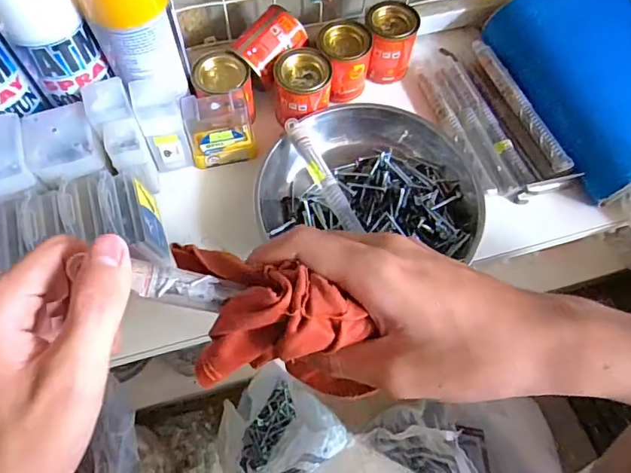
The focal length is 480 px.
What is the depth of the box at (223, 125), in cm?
45.2
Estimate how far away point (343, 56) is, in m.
0.47
